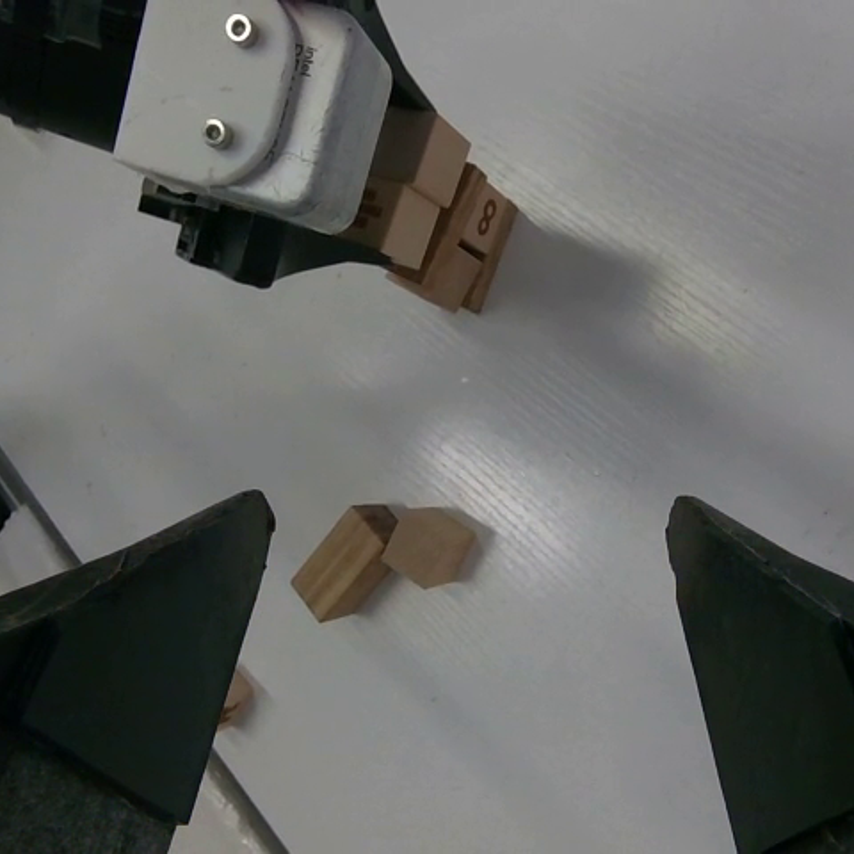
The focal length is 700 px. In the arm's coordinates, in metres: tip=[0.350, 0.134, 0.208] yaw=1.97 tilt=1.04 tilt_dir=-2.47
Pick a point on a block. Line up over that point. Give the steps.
Block: at (344, 570)
Going straight down, the gripper lands at: (663, 504)
Error right in the image ≈ -0.159 m
Error up in the image ≈ -0.035 m
Image right, in the arm's axes = (cos(yaw), sin(yaw)) = (cos(1.97), sin(1.97)) = (-0.389, 0.921)
Image up, in the arm's axes = (-sin(yaw), cos(yaw)) = (-0.921, -0.389)
Move = error right * image right + error up * image up = -0.159 * (-0.389, 0.921) + (-0.035) * (-0.921, -0.389) = (0.094, -0.133) m
New position = tip + move = (0.350, 0.134) + (0.094, -0.133) = (0.444, 0.001) m
Distance to move = sqrt(0.094^2 + (-0.133)^2) = 0.163 m
Lined up already (within 0.02 m)? 0.163 >= 0.02, so no
